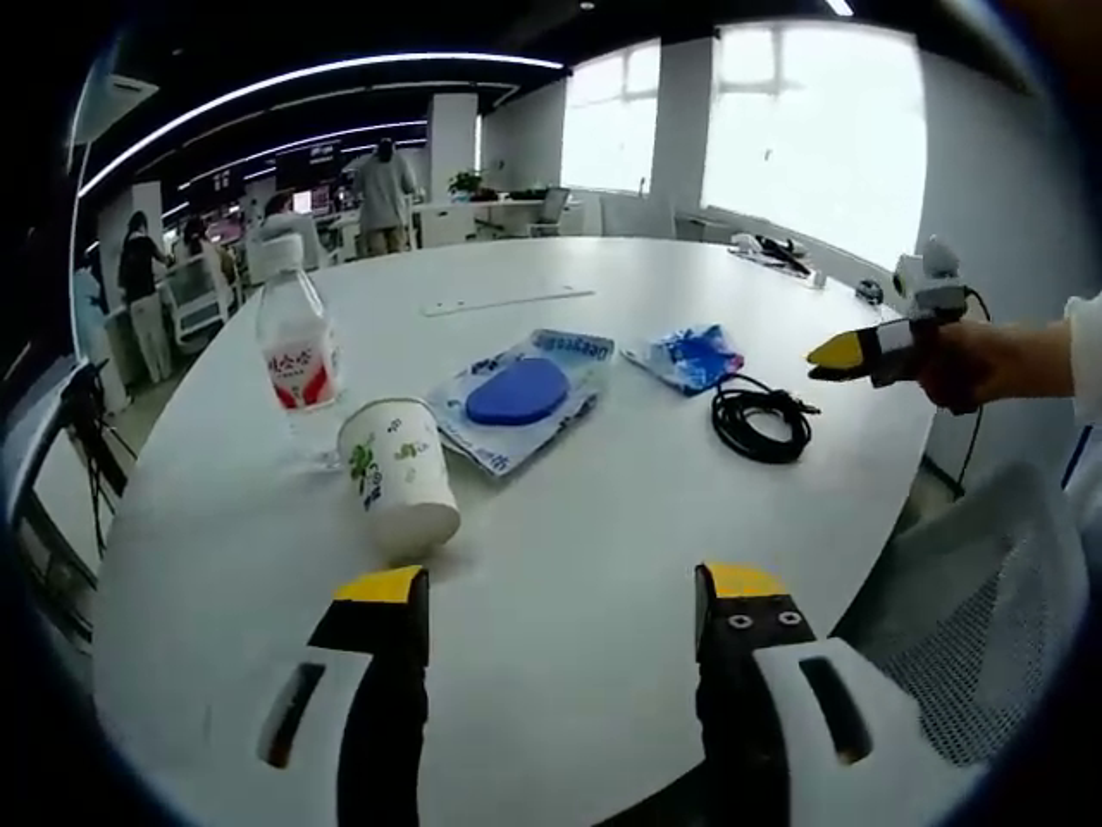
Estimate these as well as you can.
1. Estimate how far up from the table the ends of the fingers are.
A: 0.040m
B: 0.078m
B
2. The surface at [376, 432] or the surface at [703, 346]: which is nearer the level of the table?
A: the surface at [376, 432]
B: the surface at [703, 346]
B
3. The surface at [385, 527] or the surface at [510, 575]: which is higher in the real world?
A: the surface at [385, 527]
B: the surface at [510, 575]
A
